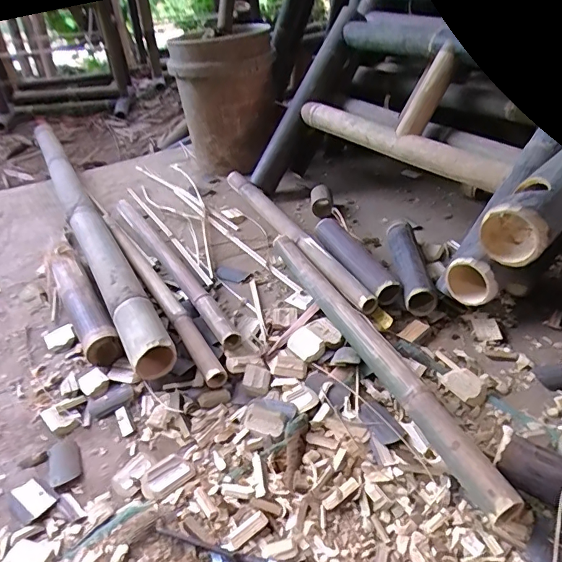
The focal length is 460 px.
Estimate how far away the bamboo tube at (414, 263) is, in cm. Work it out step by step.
Opposite edges: (397, 220), (427, 316)
Actual span ≈ 19.4 cm
Span in the image = sqrt((427 - 397)^2 + (316 - 220)^2) = 101 px
Distance = focal length * actual span / span in the image = 460 * 19.4 / 101 = 88.4 cm
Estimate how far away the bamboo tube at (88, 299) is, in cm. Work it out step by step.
Opposite edges: (57, 248), (110, 365)
Actual span ≈ 24.8 cm
Span in the image = sqrt((110 - 57)^2 + (365 - 248)^2) = 128 px
Distance = focal length * actual span / span in the image = 460 * 24.8 / 128 = 89.1 cm
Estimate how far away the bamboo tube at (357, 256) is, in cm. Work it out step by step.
Opposite edges: (319, 221), (395, 299)
Actual span ≈ 21.9 cm
Span in the image = sqrt((395 - 319)^2 + (299 - 221)^2) = 109 px
Distance = focal length * actual span / span in the image = 460 * 21.9 / 109 = 92.4 cm
